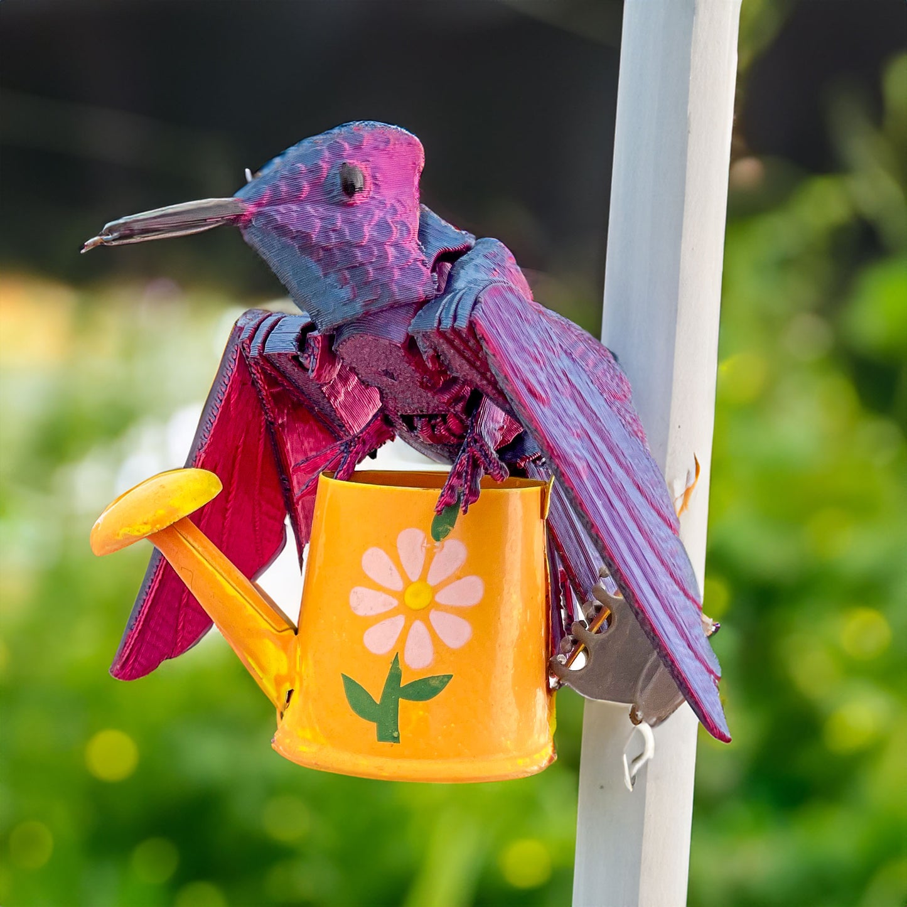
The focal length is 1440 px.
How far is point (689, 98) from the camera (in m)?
0.34
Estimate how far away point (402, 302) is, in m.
0.29
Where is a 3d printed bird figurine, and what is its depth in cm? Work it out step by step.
Pixel: (444, 399)
Endpoints: (181, 204), (725, 721)
Apparent span = √((725 - 181)² + (721 - 204)²) = 750 px
Actual span ≈ 15.3 cm
Distance from the camera = focal length × actual span / apparent span = 1440 × 15.3 / 750 = 29.4 cm
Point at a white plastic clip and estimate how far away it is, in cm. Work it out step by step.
Pixel: (641, 756)
Endpoints: (627, 789), (648, 724)
Apparent span = √((648 - 627)² + (789 - 724)²) = 68 px
Actual span ≈ 1.6 cm
Distance from the camera = focal length × actual span / apparent span = 1440 × 1.6 / 68 = 33.9 cm
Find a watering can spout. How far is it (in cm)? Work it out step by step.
Pixel: (205, 570)
Endpoints: (136, 485), (292, 681)
Apparent span = √((292 - 136)² + (681 - 485)²) = 251 px
Actual span ≈ 5.6 cm
Distance from the camera = focal length × actual span / apparent span = 1440 × 5.6 / 251 = 32.1 cm
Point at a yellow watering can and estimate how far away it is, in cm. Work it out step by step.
Pixel: (381, 621)
Endpoints: (109, 509), (552, 694)
Apparent span = √((552 - 109)² + (694 - 509)²) = 480 px
Actual span ≈ 10.4 cm
Distance from the camera = focal length × actual span / apparent span = 1440 × 10.4 / 480 = 31.2 cm
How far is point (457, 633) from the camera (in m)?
0.31
